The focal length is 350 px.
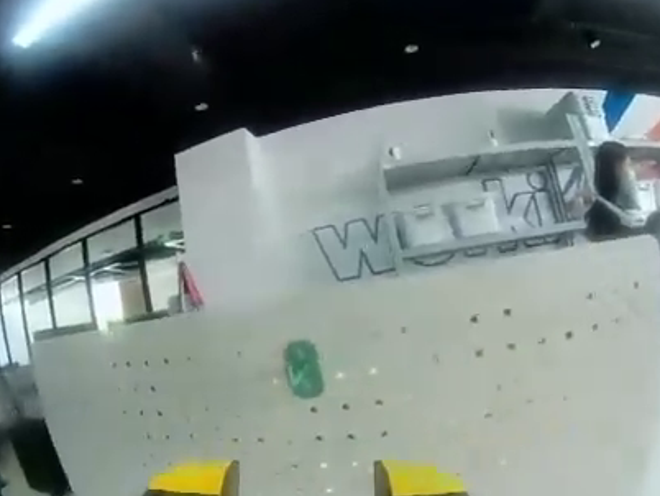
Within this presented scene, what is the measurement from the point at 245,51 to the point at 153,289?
285.4 centimetres

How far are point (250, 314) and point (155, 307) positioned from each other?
394.8 centimetres

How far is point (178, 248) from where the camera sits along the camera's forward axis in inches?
143.65

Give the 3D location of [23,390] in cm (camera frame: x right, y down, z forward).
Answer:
(-259.4, 110.2, 189.8)

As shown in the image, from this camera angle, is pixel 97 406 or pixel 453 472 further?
pixel 97 406

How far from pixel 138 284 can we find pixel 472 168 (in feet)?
12.161

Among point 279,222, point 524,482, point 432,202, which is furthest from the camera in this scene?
point 279,222

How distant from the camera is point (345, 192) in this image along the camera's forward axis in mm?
2814

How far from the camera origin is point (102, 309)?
3.767 m

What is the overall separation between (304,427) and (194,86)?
2585mm

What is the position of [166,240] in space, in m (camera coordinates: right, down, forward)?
(-1.863, -0.127, 3.693)

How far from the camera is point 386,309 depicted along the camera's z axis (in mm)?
239

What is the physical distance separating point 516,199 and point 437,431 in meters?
2.754

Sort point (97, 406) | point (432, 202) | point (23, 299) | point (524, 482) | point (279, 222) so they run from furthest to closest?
point (23, 299) → point (279, 222) → point (432, 202) → point (97, 406) → point (524, 482)

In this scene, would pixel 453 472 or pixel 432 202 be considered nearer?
pixel 453 472

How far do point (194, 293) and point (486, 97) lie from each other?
299.5 cm

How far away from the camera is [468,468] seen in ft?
0.708

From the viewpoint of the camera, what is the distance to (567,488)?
0.639 feet

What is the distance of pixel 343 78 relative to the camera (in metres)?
2.487

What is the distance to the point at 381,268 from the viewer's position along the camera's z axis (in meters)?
2.699

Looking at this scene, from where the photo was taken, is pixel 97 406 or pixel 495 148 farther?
pixel 495 148

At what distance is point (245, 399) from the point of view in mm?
254

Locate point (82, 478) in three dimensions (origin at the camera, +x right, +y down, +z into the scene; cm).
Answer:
(-32.2, 29.1, 29.2)
